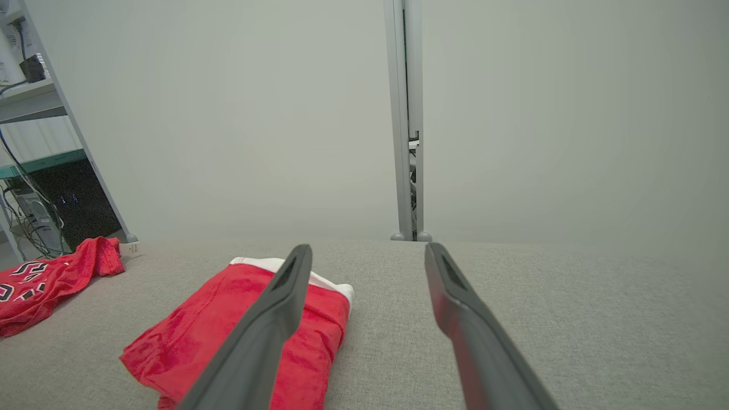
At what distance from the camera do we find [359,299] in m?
0.32

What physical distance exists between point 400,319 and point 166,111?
83.9 centimetres

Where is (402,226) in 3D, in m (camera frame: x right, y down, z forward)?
(0.103, -0.003, 0.755)

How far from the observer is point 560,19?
0.49 m

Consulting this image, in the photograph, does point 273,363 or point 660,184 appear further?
point 660,184

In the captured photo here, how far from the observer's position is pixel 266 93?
0.67 meters

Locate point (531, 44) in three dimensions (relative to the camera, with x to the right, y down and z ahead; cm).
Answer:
(31.9, -35.0, 52.3)

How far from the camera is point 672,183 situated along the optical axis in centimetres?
56.0

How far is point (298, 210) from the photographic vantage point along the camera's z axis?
31.40 inches

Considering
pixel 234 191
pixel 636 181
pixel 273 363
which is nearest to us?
pixel 273 363

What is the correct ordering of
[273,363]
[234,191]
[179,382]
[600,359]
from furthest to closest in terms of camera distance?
[234,191] > [600,359] > [179,382] > [273,363]

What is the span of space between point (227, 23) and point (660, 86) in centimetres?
89.7

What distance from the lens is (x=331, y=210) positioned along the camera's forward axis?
30.50 inches

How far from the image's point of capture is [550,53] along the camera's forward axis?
52.1cm

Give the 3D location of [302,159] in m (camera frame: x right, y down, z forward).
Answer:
(-0.160, -0.177, 0.726)

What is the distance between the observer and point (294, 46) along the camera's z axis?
2.023 feet

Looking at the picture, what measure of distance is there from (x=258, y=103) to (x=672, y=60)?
85.1 cm

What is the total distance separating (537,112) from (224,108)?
0.73 meters

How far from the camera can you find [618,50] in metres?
0.49

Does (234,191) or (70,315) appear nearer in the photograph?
(70,315)

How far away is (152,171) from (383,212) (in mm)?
711

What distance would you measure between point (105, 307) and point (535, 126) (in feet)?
2.62

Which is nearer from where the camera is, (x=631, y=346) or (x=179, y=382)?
(x=179, y=382)
